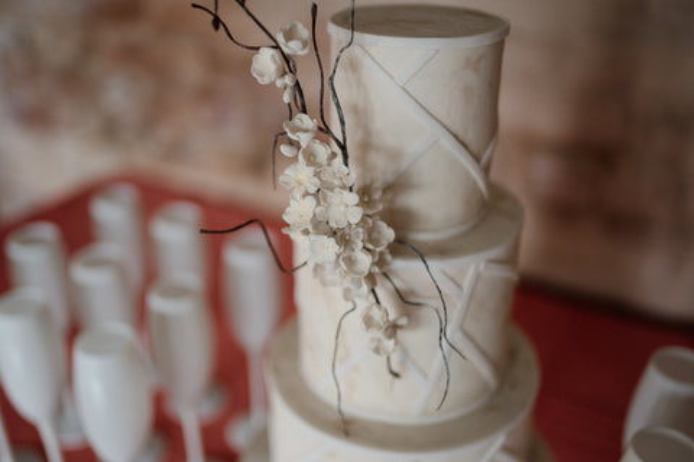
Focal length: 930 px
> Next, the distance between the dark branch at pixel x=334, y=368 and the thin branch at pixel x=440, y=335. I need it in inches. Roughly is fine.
3 inches
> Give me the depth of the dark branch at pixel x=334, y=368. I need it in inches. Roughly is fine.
26 inches
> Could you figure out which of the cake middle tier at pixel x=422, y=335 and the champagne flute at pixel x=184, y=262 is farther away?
the champagne flute
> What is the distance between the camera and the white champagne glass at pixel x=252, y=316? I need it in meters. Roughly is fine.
0.90 meters
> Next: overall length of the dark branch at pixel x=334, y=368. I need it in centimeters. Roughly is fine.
9 centimeters
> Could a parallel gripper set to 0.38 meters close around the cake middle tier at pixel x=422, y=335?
yes
